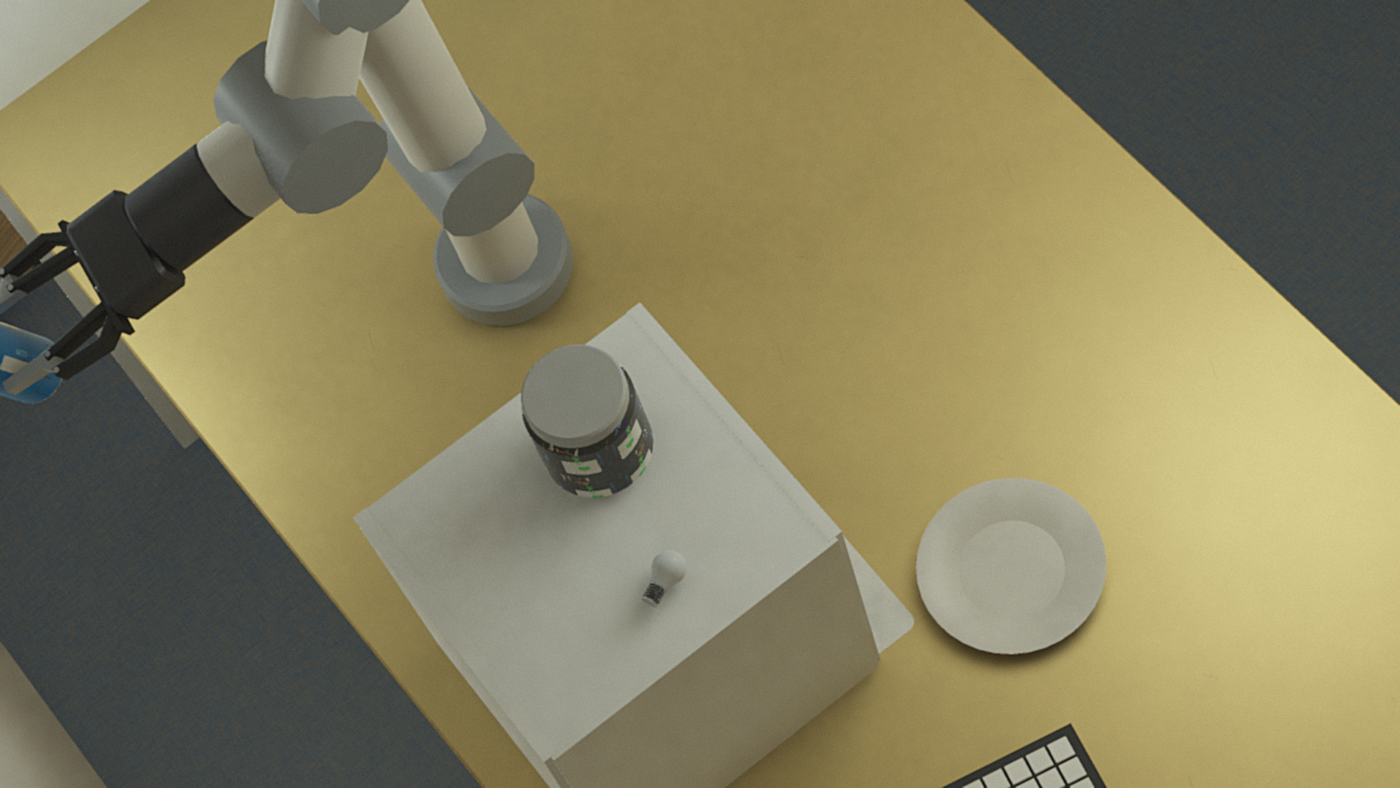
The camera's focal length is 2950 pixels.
[INFO] farther one between the spot at column 1207, row 97 and the jar at column 586, row 421: The spot at column 1207, row 97.
[INFO] depth of the plate at column 1011, row 565: 7.9 ft.
[INFO] excess range of the spot at column 146, row 333 relative to the bulb at column 664, row 576: 1.6 ft.
